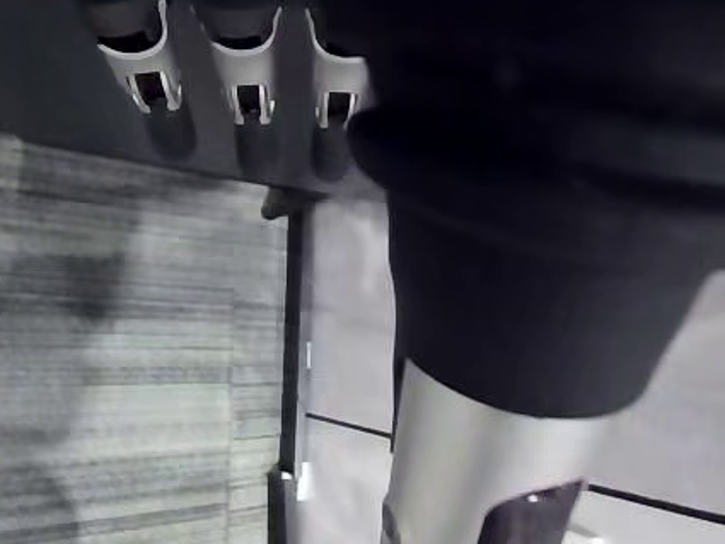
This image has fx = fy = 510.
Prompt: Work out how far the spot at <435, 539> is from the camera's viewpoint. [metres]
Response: 0.089

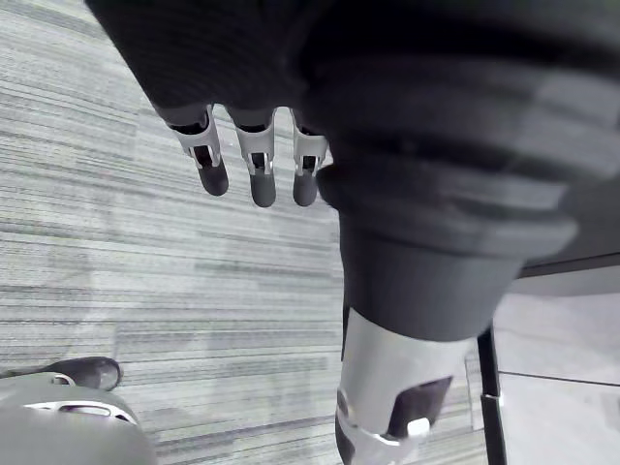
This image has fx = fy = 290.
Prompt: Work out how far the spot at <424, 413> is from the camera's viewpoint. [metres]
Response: 0.084

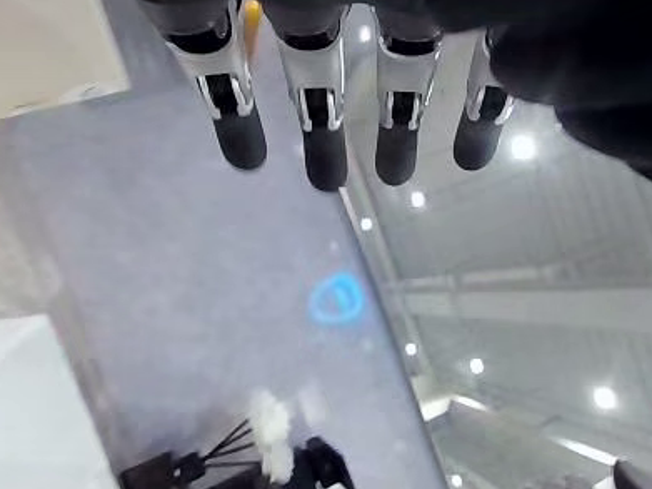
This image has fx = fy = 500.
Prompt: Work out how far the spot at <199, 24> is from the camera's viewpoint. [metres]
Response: 0.110

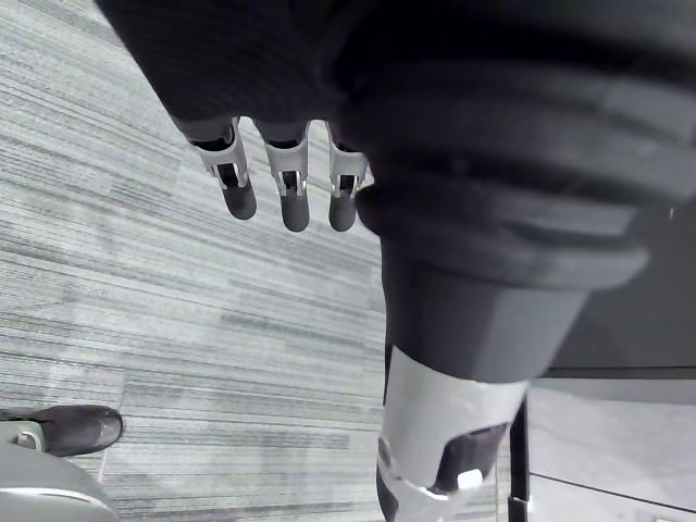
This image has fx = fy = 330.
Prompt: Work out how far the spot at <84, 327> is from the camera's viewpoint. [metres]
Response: 0.517

